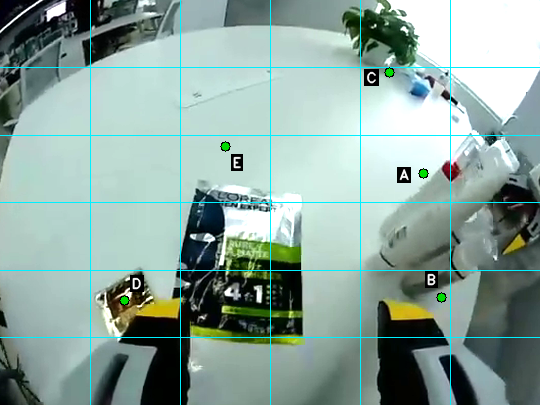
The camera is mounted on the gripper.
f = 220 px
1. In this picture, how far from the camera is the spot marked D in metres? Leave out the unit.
0.154
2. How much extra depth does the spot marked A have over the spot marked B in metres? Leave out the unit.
0.137
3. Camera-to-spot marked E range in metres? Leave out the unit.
0.279
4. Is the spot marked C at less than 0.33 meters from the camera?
nope
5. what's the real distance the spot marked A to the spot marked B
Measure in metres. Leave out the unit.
0.241
